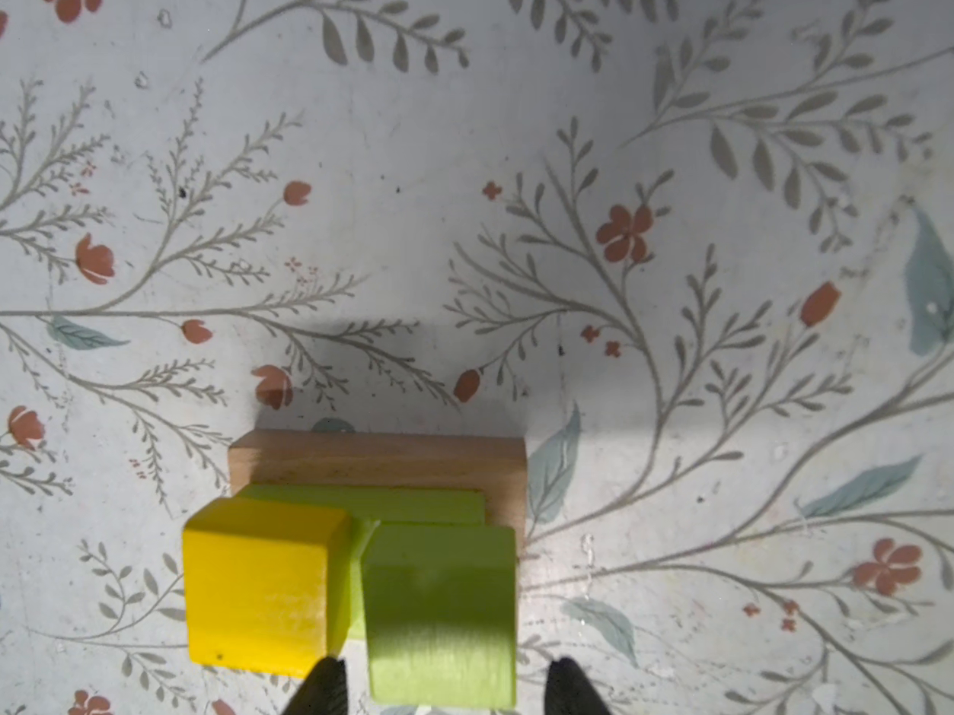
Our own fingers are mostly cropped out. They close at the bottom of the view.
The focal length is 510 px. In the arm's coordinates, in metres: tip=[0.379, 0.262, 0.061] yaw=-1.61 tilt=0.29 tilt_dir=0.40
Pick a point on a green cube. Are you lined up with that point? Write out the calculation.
Green cube: at (440, 574)
Going straight down, the gripper lands at: (445, 666)
Offset right in the picture ≈ -0.001 m
Offset up in the picture ≈ 0.019 m
Picture right, in the arm's axes = (cos(yaw), sin(yaw)) = (cos(-1.61), sin(-1.61)) = (-0.039, -0.999)
Picture up, in the arm's axes = (-sin(yaw), cos(yaw)) = (0.999, -0.039)
Move = offset right · picture right + offset up · picture up = -0.001 · (-0.039, -0.999) + 0.019 · (0.999, -0.039) = (0.019, 0.000) m
Target = tip + move = (0.379, 0.262) + (0.019, 0.000) = (0.398, 0.262) m
Distance to move = √(0.019² + 0.000²) = 0.019 m
Lined up (within 0.02 m)? 0.019 < 0.02, so yes
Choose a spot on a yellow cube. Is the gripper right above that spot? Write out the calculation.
Yellow cube: at (268, 555)
Going straight down, the gripper lands at: (445, 666)
Offset right in the picture ≈ -0.035 m
Offset up in the picture ≈ 0.021 m
Picture right, in the arm's axes = (cos(yaw), sin(yaw)) = (cos(-1.61), sin(-1.61)) = (-0.039, -0.999)
Picture up, in the arm's axes = (-sin(yaw), cos(yaw)) = (0.999, -0.039)
Move = offset right · picture right + offset up · picture up = -0.035 · (-0.039, -0.999) + 0.021 · (0.999, -0.039) = (0.022, 0.034) m
Target = tip + move = (0.379, 0.262) + (0.022, 0.034) = (0.401, 0.296) m
Distance to move = √(0.022² + 0.034²) = 0.040 m
Lined up (within 0.02 m)? 0.040 ≥ 0.02, so no
